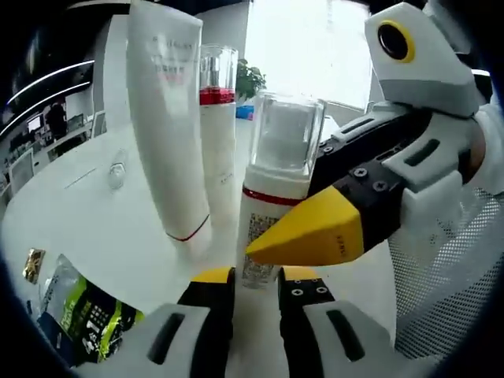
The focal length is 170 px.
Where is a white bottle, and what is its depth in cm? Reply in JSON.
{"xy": [287, 127], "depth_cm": 5.9}
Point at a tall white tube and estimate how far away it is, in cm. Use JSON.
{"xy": [183, 196], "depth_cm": 9.5}
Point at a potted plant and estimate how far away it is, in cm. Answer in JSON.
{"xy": [250, 80], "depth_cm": 74.3}
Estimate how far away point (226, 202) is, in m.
0.162
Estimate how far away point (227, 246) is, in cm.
14.8
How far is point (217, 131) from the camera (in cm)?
11.8
